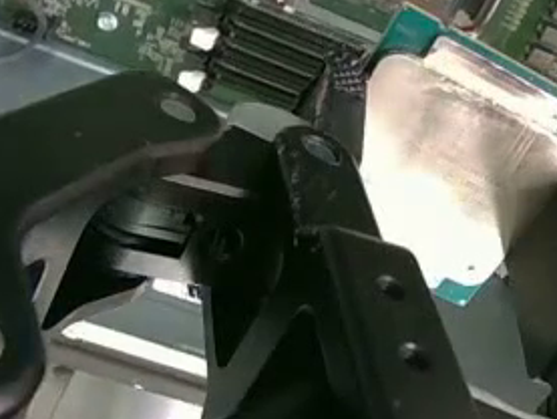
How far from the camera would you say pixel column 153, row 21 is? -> 336 millimetres.
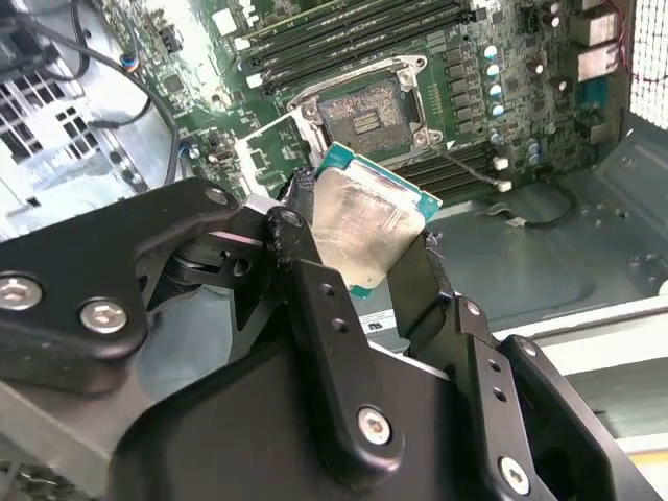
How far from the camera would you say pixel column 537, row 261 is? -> 271 millimetres.
